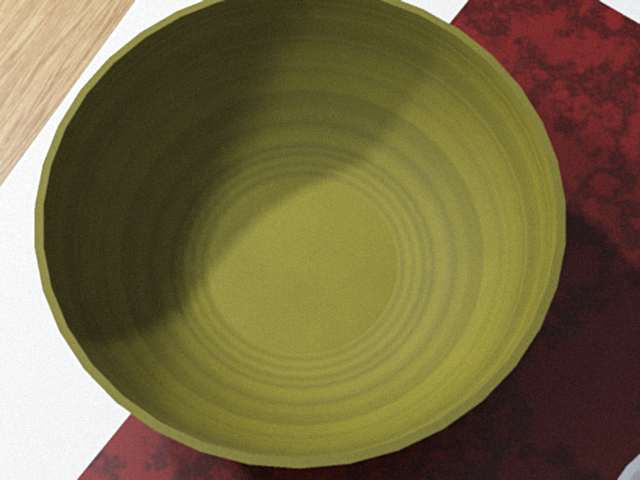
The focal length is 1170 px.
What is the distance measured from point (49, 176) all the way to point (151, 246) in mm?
54

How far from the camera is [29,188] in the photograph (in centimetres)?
45.2

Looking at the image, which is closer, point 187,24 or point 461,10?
point 187,24

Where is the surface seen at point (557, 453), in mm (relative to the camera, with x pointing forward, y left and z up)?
(411, -83, -75)

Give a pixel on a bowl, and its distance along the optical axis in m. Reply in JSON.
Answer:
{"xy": [299, 227], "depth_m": 0.441}

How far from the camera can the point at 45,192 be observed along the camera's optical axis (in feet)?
1.27

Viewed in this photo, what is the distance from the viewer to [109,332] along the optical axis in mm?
398

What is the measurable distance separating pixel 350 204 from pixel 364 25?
0.221ft

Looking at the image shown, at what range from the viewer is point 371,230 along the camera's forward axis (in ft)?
1.44

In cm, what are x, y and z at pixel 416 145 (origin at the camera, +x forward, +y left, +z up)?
(44.1, -3.6, 3.6)

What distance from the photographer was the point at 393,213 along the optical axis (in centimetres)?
44.2

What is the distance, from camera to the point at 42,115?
1.18 meters

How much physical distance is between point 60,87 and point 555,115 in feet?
2.69

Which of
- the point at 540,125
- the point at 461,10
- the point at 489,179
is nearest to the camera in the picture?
the point at 540,125

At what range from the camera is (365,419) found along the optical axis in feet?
1.29

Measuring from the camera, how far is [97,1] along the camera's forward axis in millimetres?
1235

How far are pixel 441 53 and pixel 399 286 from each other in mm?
86

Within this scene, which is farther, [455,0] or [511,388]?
[455,0]
